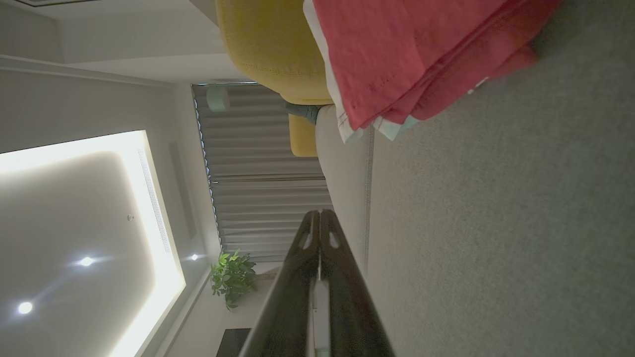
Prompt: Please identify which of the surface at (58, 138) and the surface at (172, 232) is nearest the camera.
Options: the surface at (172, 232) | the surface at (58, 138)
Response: the surface at (58, 138)

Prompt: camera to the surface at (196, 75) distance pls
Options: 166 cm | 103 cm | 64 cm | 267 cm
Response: 267 cm

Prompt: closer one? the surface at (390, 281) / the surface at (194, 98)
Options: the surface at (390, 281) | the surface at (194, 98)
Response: the surface at (390, 281)

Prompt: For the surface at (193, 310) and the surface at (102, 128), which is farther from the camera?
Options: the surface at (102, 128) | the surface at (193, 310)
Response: the surface at (193, 310)

